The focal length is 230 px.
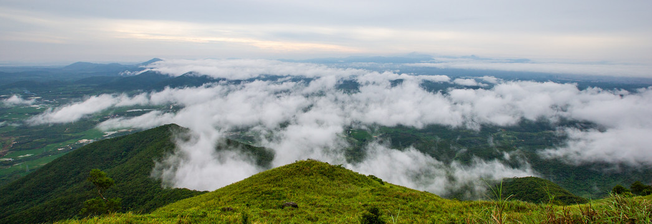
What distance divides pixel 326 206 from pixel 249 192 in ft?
28.6

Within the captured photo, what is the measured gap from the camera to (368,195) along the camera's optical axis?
2303cm

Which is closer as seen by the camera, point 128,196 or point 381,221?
point 381,221

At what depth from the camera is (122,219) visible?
10.9 m

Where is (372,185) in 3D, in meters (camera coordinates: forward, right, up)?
(26.83, 5.51, -8.76)

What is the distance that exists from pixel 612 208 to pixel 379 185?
22933mm

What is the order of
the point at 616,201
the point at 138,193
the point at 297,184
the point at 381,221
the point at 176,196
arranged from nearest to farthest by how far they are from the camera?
the point at 616,201, the point at 381,221, the point at 297,184, the point at 176,196, the point at 138,193

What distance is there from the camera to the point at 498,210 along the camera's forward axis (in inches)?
228

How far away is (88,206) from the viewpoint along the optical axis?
28.6 m

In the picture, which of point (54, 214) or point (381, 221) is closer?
point (381, 221)

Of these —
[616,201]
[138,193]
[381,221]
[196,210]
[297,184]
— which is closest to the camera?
[616,201]

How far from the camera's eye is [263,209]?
60.6ft

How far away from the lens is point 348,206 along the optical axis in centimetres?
1947

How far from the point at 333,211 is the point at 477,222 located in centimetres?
1354

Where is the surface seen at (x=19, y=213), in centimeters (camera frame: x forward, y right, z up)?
(6838, -9276, -3061)

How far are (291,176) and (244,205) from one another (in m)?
8.58

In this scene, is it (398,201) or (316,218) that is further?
(398,201)

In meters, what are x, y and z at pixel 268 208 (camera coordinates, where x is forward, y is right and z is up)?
(18.83, -4.80, -8.06)

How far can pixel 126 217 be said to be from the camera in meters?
11.4

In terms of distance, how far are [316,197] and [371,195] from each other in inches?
218

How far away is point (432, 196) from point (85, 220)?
25405 millimetres

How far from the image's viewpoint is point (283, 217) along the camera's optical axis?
51.9 feet

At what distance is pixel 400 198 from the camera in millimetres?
20516
